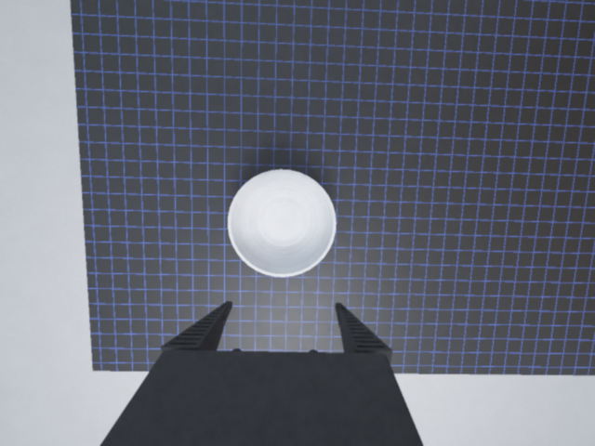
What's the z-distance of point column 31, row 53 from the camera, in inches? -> 37.9 in.
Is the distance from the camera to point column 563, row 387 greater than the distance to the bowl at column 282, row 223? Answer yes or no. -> Yes.
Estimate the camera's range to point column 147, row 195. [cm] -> 30.9 cm.
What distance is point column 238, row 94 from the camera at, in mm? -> 299 mm.
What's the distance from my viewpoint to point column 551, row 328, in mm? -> 342 mm.
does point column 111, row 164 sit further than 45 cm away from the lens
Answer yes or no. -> No.
